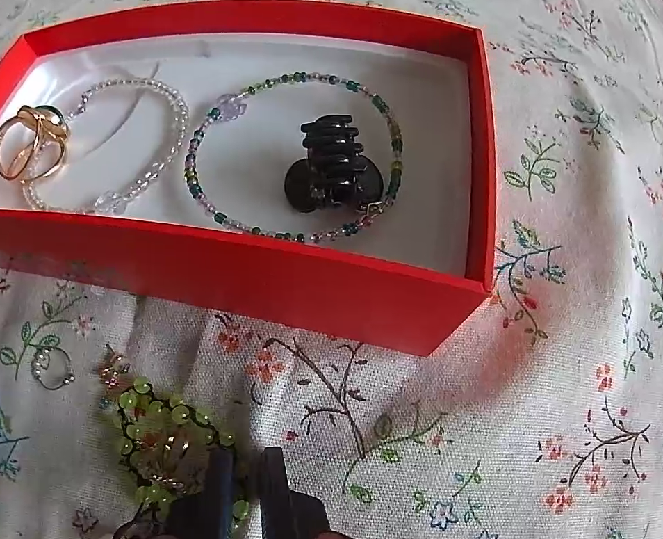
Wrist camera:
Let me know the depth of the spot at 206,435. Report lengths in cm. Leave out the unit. 11.8
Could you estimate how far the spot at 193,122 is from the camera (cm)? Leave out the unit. 12.8
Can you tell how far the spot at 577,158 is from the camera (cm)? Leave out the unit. 17.5
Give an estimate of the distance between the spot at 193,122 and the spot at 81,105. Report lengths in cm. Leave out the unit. 5.4
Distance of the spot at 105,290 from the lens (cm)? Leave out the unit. 14.4
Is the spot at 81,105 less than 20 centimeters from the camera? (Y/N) Y
